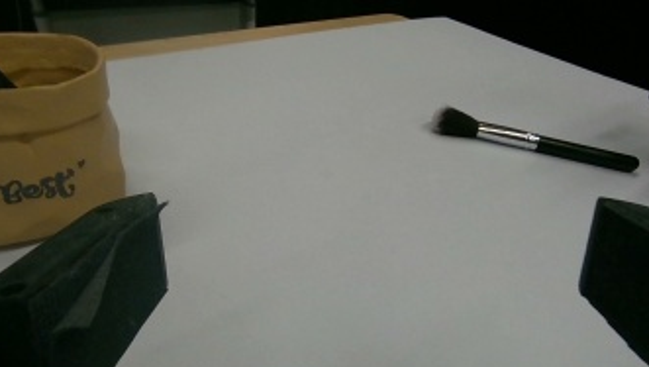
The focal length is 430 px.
Input: How do the surface at (328,42) and the surface at (324,281) compare, which is closer to the camera?
Output: The surface at (324,281)
Input: Is the camera closer to the surface at (151,81) than to the surface at (114,36)? Reply YES or NO.
Output: YES
Input: I need to know which is nearer the camera, the surface at (446,322) or the surface at (57,0).
Output: The surface at (446,322)
Input: i need the depth for the surface at (12,183)
(Unit: inches)
Output: 7.1 inches
